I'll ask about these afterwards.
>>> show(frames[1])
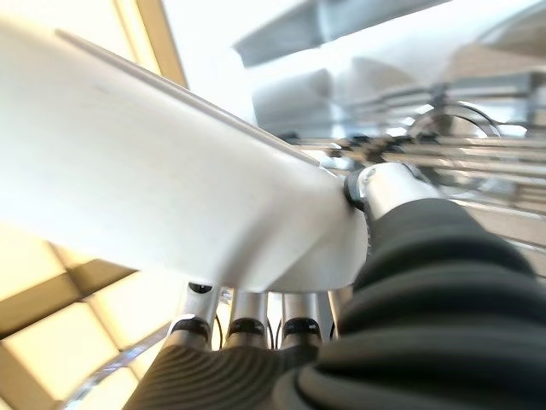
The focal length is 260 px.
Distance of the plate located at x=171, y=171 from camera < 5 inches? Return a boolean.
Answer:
true
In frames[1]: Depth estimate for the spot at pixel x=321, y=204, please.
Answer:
approx. 4 inches
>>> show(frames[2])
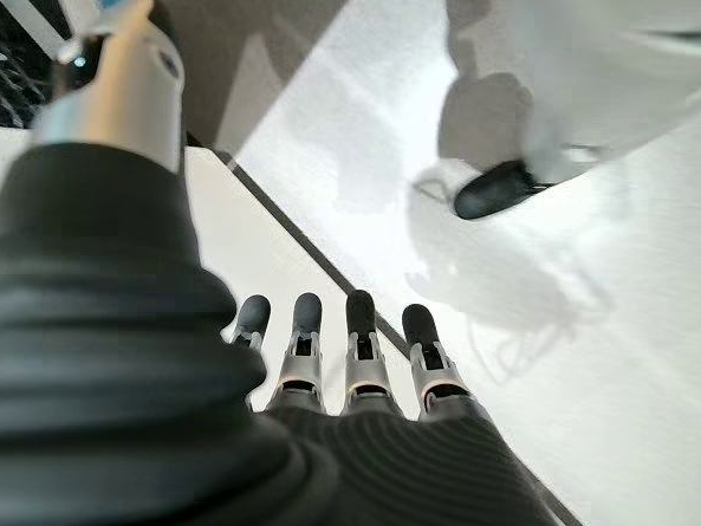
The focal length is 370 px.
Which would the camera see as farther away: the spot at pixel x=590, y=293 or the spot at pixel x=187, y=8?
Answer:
the spot at pixel x=187, y=8
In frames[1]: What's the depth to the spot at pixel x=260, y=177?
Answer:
approx. 3 inches
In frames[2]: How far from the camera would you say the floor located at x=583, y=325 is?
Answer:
approx. 23 inches
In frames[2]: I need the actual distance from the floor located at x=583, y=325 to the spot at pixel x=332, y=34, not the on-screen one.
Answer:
approx. 23 inches
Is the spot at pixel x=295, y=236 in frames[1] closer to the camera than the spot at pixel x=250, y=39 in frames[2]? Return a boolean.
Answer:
true
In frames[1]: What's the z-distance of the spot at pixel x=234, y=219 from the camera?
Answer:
approx. 3 inches
